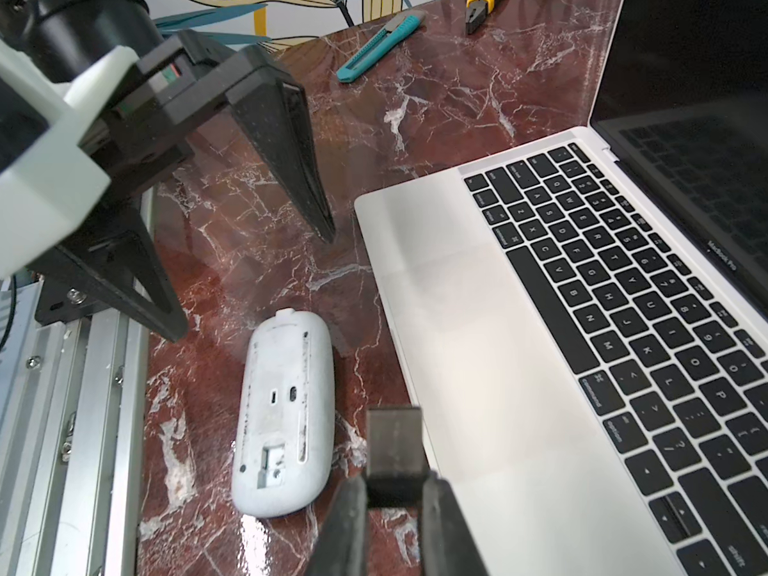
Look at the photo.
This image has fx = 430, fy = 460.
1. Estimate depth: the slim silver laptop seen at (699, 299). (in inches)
Approximately 10.3 in
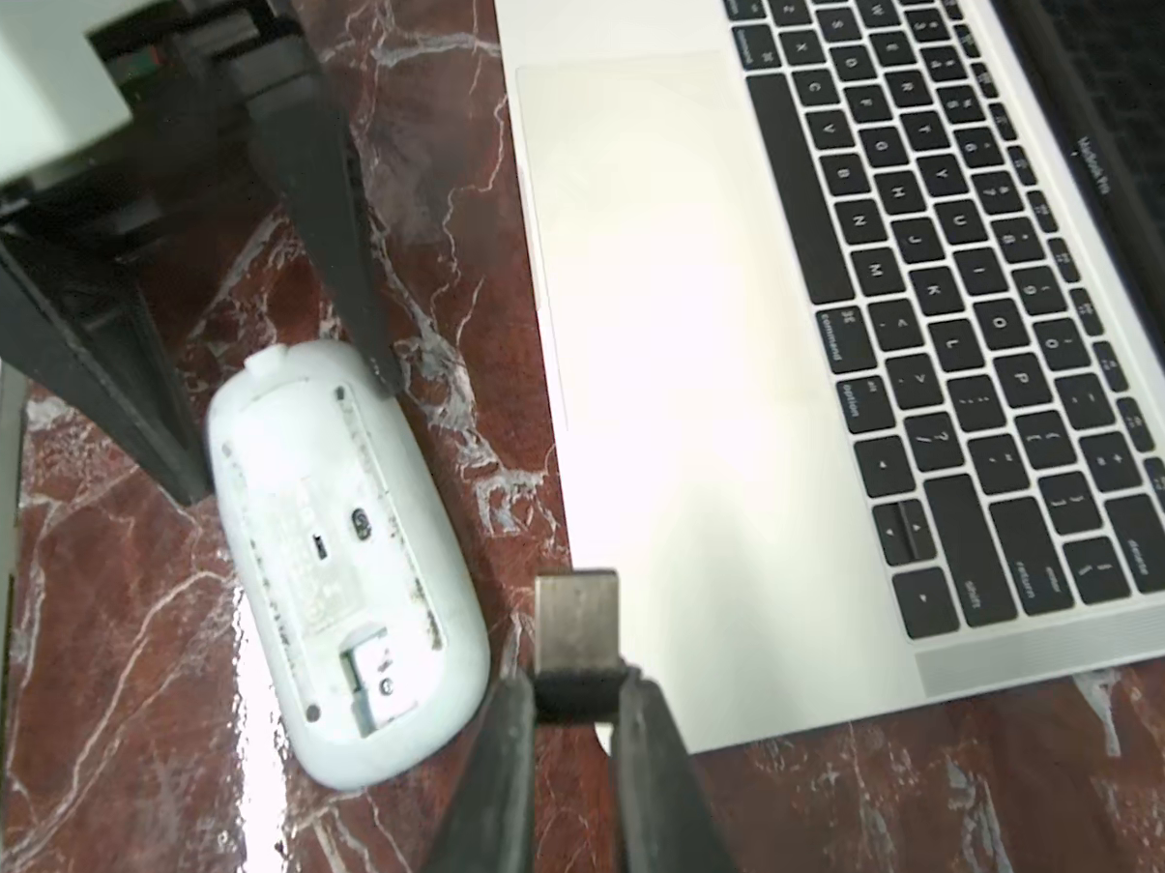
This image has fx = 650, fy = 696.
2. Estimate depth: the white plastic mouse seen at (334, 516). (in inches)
Approximately 6.8 in
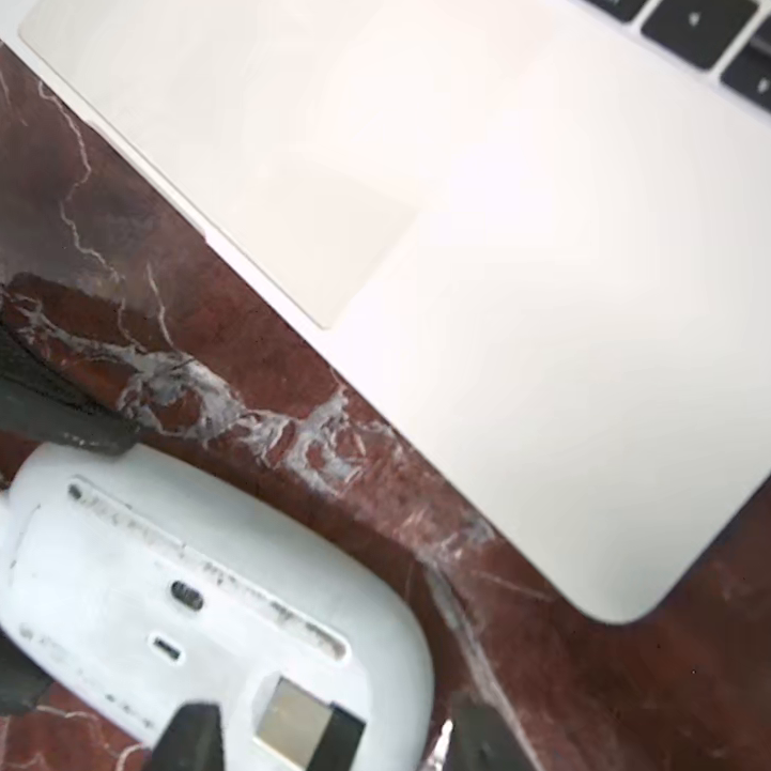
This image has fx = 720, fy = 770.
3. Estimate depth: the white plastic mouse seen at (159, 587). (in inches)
Approximately 6.2 in
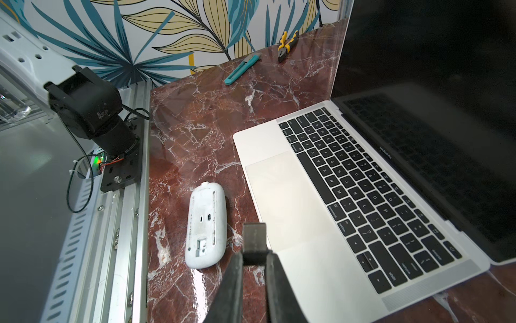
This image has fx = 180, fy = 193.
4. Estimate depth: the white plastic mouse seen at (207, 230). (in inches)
Approximately 9.4 in
